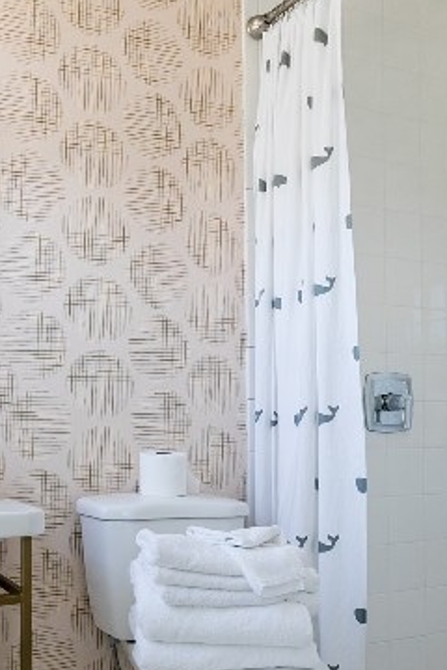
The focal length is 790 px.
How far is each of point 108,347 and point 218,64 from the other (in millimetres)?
923

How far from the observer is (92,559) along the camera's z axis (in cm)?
193

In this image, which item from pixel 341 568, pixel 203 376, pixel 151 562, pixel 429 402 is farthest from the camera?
pixel 429 402

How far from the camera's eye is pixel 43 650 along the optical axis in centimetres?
196

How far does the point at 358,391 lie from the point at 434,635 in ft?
3.75

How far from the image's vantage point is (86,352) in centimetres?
211

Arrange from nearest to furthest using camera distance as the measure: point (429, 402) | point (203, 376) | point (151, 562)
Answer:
point (151, 562) < point (203, 376) < point (429, 402)

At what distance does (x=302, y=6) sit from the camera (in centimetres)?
229

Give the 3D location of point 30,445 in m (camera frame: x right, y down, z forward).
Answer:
(-0.50, 0.29, 2.00)

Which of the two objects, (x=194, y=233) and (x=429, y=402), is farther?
(x=429, y=402)

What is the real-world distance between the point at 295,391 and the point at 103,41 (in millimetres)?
1097

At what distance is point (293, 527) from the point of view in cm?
207

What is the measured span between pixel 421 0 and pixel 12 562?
2.29m

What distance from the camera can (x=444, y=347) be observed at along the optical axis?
2802mm

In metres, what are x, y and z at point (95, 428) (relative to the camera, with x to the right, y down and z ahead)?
(-0.35, 0.26, 2.10)

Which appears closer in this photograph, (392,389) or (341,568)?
(341,568)

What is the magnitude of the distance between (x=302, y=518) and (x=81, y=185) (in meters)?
1.07

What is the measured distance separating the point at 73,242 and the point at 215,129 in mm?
583

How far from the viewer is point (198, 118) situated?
7.80 feet

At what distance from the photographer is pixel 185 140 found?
7.70ft

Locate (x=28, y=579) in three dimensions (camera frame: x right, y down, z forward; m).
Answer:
(-0.42, 0.53, 1.61)

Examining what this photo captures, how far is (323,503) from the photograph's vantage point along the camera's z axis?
2.00m

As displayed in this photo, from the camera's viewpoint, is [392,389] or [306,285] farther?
[392,389]
